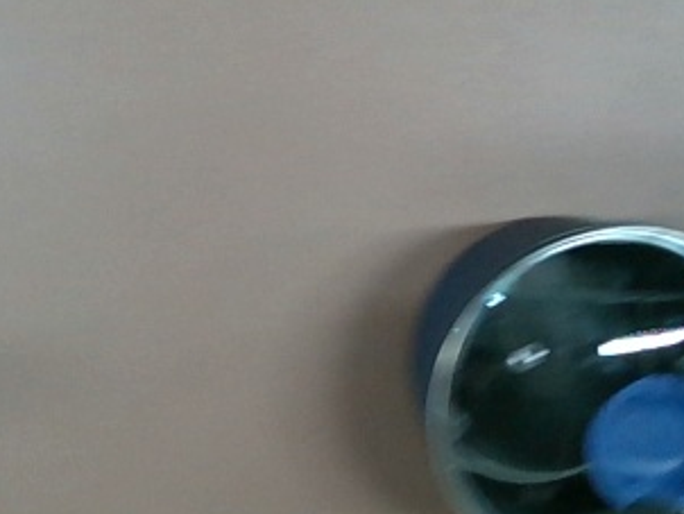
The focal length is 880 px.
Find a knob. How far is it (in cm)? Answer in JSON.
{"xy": [664, 444], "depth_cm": 36.4}
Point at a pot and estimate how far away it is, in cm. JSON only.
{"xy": [544, 358], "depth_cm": 43.9}
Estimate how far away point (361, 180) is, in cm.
46.7
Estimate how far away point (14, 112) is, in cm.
44.5
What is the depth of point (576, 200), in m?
0.479
